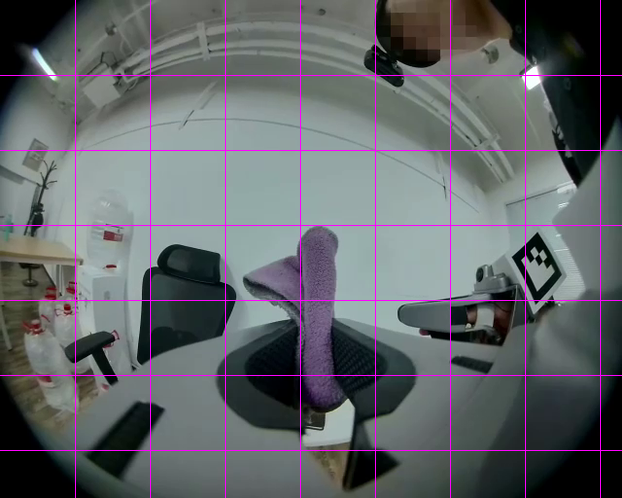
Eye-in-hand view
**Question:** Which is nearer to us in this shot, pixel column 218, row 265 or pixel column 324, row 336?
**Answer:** pixel column 324, row 336

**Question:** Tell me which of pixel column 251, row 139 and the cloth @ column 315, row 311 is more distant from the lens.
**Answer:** pixel column 251, row 139

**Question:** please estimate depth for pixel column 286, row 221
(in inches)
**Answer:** 32.6

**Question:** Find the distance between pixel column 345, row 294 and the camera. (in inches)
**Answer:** 33.0

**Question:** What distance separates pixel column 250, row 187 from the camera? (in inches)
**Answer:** 32.2

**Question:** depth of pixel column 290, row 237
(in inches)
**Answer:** 32.4

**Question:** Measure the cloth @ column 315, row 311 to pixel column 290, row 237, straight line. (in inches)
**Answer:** 29.3

